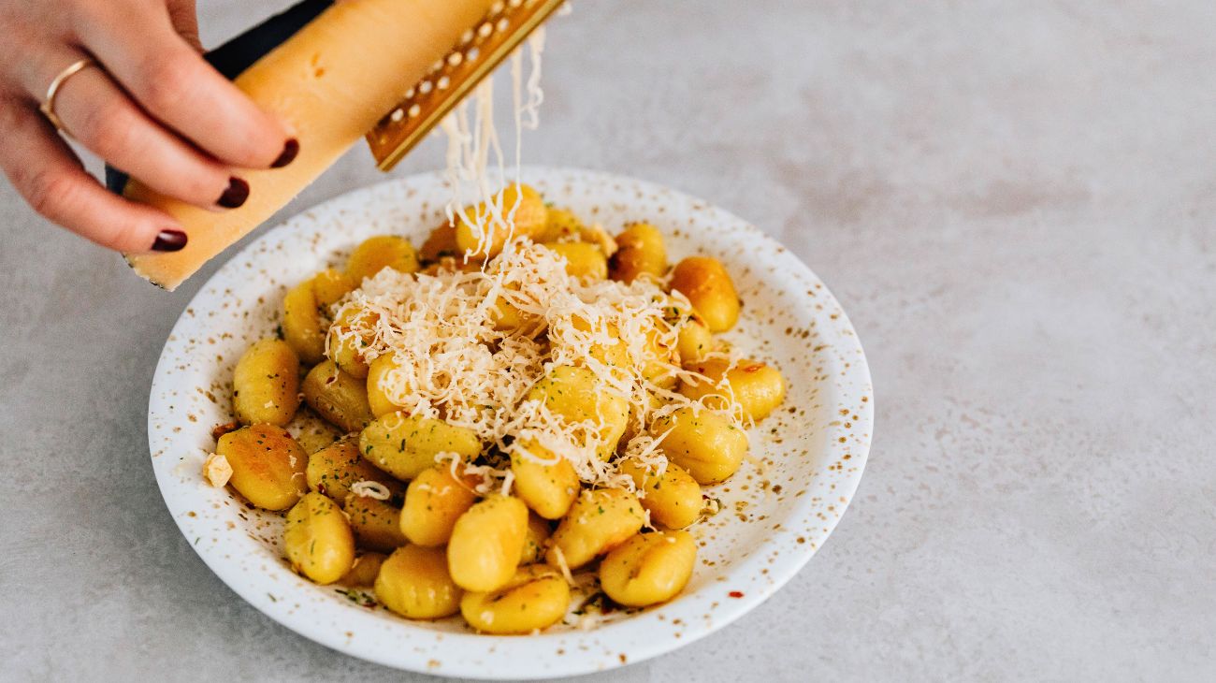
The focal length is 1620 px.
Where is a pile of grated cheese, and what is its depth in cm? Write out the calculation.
Position in the image: (548, 306)
Edge pixels: (442, 124), (640, 492)
Size in the image = sqrt((640 - 442)^2 + (492 - 124)^2) = 418 px
True size: about 12.8 cm
Distance from the camera = focal length * true size / size in the image = 1620 * 12.8 / 418 = 49.6 cm
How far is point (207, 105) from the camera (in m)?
0.41
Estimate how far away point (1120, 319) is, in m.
0.61
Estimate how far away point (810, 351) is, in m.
0.54
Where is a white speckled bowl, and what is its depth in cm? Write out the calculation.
Position in the image: (732, 537)
Edge pixels: (149, 430), (868, 430)
Size in the image = 868 - 149 = 719 px
True size: about 22.2 cm
Distance from the camera = focal length * true size / size in the image = 1620 * 22.2 / 719 = 50.0 cm
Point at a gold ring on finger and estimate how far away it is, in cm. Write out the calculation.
Position in the image: (56, 90)
Edge pixels: (47, 119), (85, 57)
Size in the image = sqrt((85 - 47)^2 + (119 - 57)^2) = 73 px
True size: about 1.9 cm
Distance from the camera = focal length * true size / size in the image = 1620 * 1.9 / 73 = 42.2 cm
